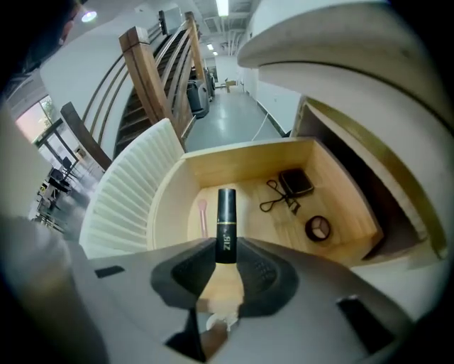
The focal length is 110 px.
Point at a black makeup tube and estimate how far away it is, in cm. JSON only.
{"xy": [225, 233], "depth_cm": 10.4}
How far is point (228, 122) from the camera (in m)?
1.689
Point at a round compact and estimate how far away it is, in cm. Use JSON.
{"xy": [317, 227], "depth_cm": 16.5}
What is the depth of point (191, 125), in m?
1.670
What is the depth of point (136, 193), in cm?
11.3
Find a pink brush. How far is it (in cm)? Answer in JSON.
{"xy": [202, 202], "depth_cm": 24.3}
